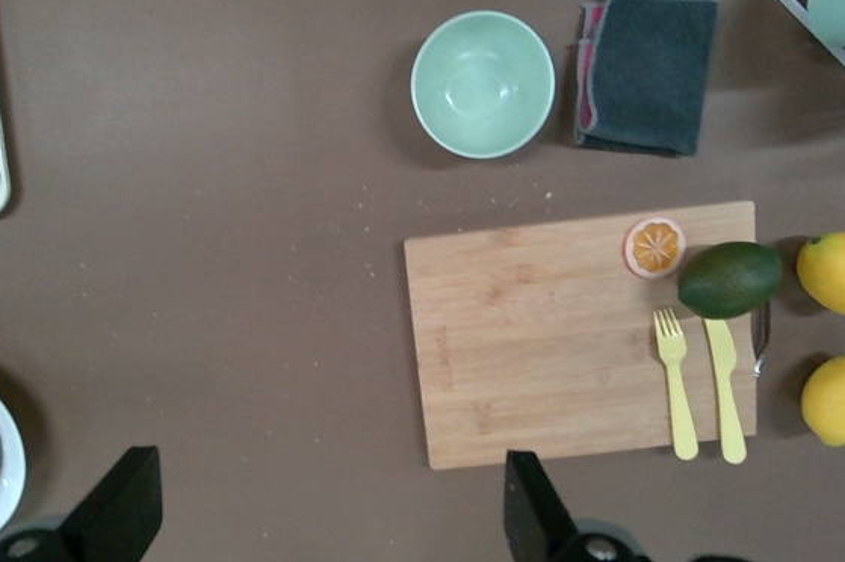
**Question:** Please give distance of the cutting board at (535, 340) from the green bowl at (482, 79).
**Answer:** 25.1 cm

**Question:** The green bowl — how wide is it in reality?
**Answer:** 11.9 cm

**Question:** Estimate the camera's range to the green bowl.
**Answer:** 52.4 cm

